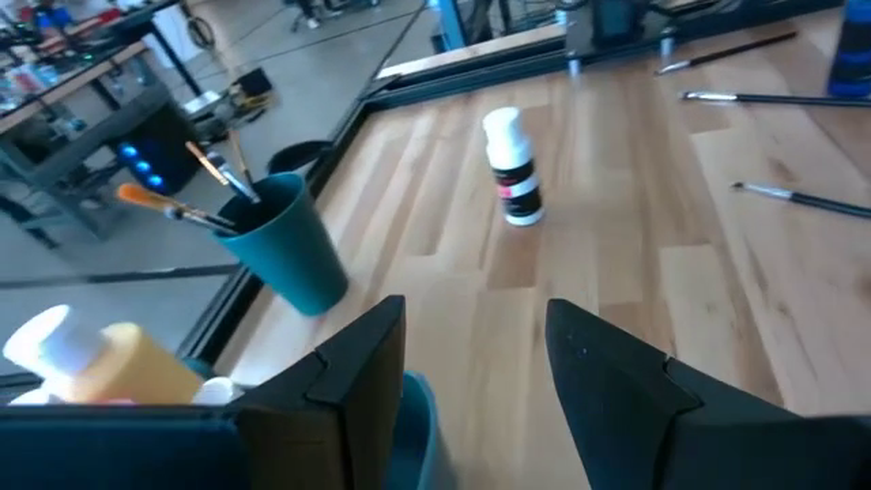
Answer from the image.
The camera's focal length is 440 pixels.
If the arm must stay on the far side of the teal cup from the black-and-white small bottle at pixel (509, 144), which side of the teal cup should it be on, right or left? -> Left.
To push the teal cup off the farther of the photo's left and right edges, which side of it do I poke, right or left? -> Left.
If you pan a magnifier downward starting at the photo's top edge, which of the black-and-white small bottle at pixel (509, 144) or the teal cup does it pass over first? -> The black-and-white small bottle.
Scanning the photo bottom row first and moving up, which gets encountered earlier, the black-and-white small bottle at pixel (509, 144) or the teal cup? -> The teal cup.
